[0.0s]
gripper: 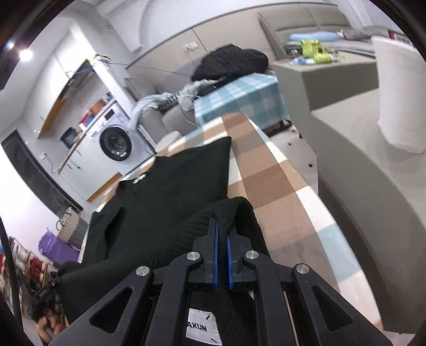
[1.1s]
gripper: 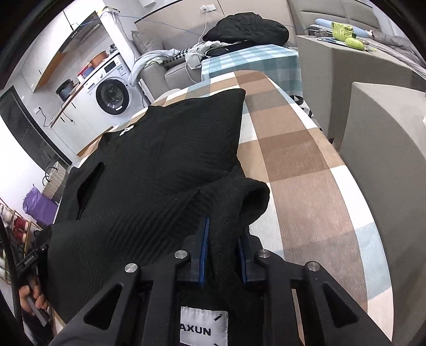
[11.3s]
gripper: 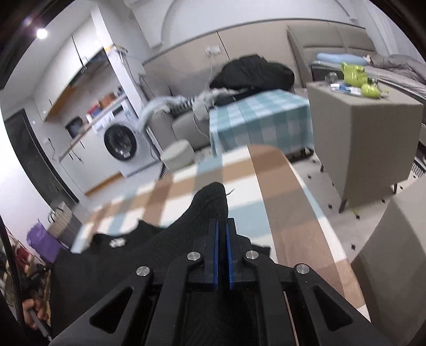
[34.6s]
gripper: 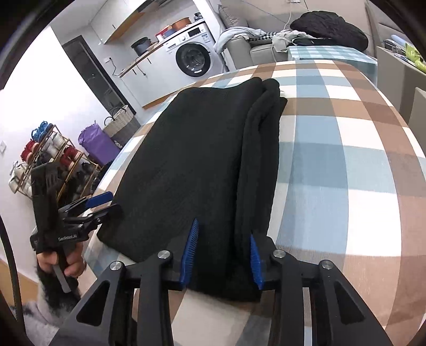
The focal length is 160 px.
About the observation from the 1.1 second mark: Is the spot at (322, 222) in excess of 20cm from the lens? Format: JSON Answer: {"estimate": false}
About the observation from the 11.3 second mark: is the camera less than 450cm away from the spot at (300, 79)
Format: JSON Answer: {"estimate": true}
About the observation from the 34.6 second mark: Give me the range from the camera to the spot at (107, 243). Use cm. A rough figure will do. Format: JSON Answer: {"estimate_cm": 20}
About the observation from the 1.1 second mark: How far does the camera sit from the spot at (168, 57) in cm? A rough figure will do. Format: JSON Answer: {"estimate_cm": 125}
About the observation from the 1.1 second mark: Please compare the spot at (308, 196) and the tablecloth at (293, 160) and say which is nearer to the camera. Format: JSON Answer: {"estimate": "spot at (308, 196)"}
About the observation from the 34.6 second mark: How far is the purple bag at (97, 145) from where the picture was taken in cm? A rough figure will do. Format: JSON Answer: {"estimate_cm": 129}
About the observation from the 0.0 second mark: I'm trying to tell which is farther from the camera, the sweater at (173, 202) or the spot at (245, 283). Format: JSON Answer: {"estimate": "sweater at (173, 202)"}
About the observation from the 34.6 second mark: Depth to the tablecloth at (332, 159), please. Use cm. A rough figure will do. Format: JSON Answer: {"estimate_cm": 16}
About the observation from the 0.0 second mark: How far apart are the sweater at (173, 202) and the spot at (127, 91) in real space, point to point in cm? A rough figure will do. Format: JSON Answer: {"estimate_cm": 205}
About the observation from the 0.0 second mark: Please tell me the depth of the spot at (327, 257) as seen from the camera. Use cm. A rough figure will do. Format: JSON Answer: {"estimate_cm": 14}
